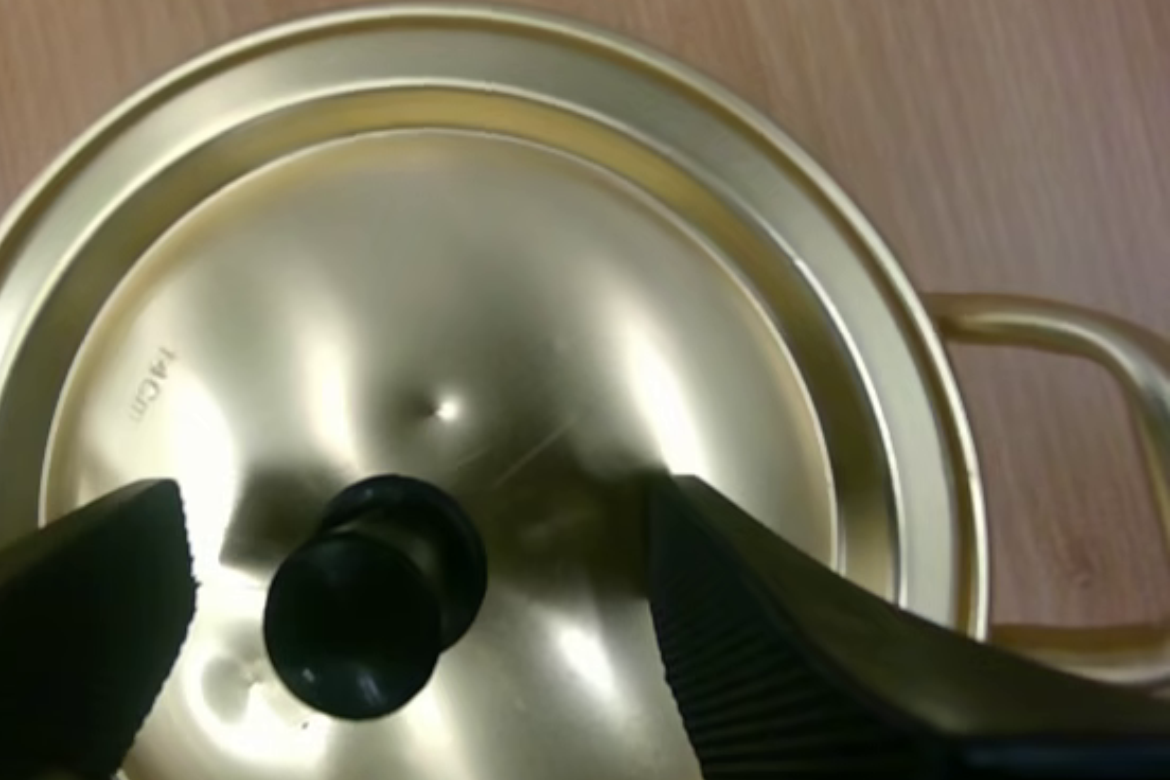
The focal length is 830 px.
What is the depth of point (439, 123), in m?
0.136
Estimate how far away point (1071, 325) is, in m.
0.113
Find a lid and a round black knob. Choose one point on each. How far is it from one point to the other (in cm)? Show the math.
Lid: pixel (484, 255), depth ≈ 13.1 cm
Round black knob: pixel (367, 605), depth ≈ 9.9 cm
Gap across the image ≈ 4.6 cm
Depth gap = 13.1 − 9.9 = 3.2 cm
Total distance = √(gap across the image² + depth gap²) = √(4.6² + 3.2²) = 5.6 cm
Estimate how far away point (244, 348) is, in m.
0.136
